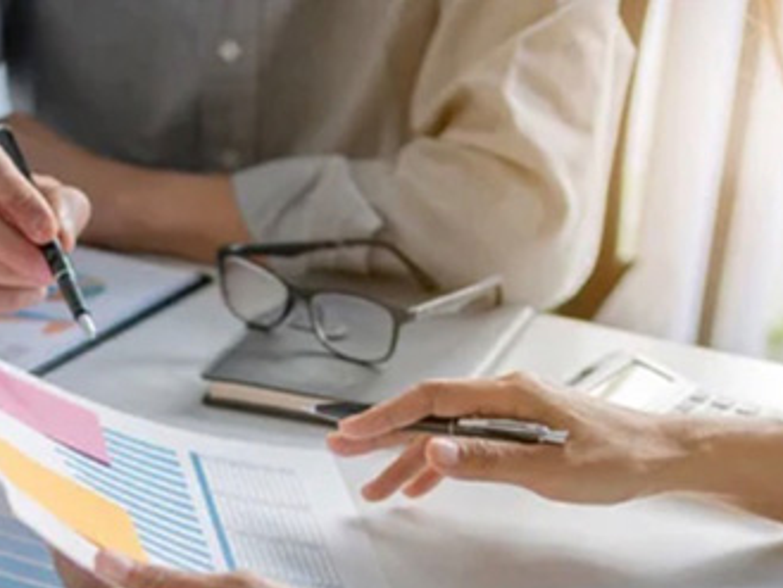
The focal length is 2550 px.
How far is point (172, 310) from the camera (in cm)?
140.0
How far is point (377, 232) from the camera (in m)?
1.40
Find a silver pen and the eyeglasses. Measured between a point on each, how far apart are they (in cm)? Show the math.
Silver pen: pixel (462, 424), depth ~ 114.8 cm
Eyeglasses: pixel (336, 308), depth ~ 131.9 cm
Offset in the image plane ~ 7.6 cm
Depth offset = 131.9 - 114.8 = 17.1 cm
Distance = sqrt(offset in the image plane**2 + depth offset**2) = sqrt(7.6**2 + 17.1**2) = 18.7 cm
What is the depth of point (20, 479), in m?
1.04
